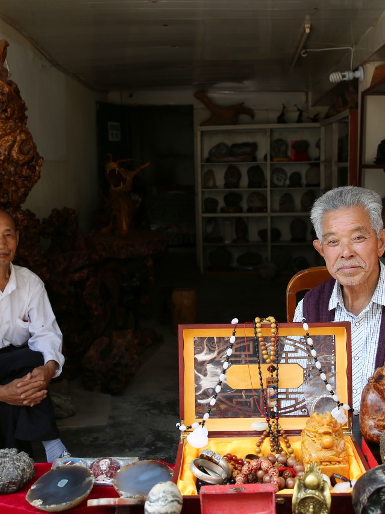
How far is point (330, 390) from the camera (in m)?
1.23
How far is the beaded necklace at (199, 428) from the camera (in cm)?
121.0
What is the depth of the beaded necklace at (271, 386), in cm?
123.2
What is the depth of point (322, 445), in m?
1.11
